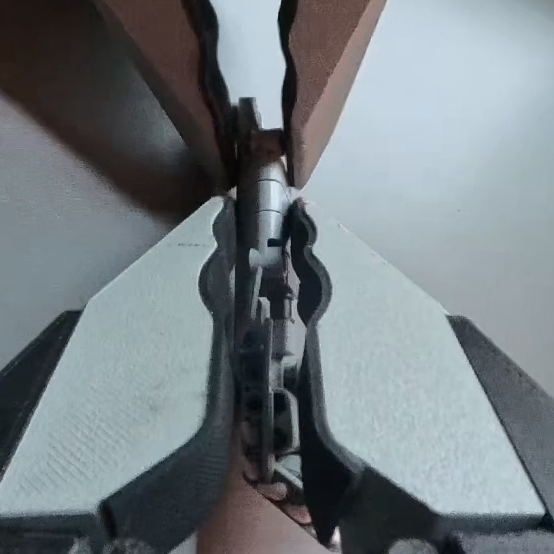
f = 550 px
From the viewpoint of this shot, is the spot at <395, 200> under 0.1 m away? Nope.
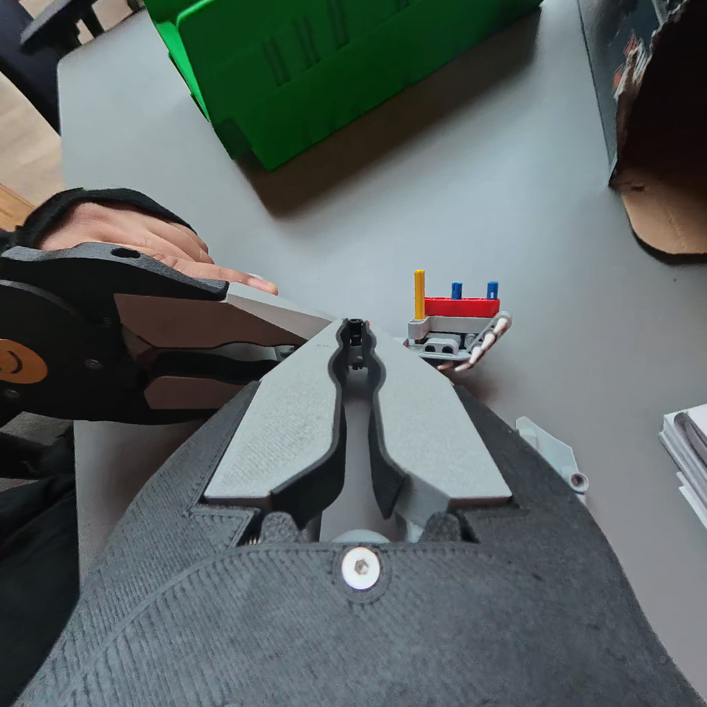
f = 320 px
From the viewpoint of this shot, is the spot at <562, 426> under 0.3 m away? Yep.
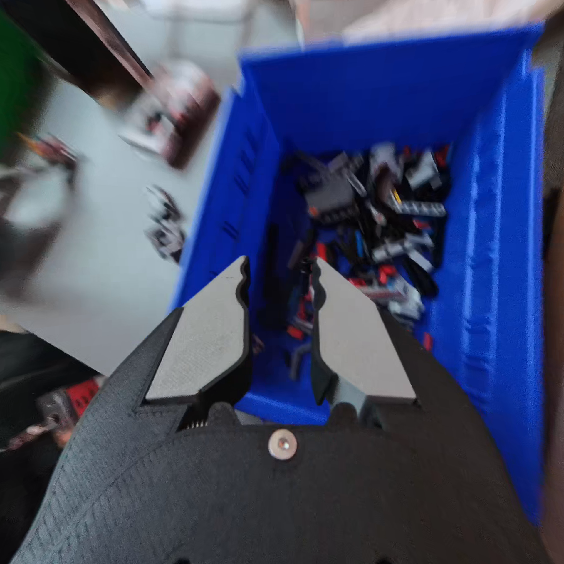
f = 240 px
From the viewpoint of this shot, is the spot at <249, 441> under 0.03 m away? Nope.
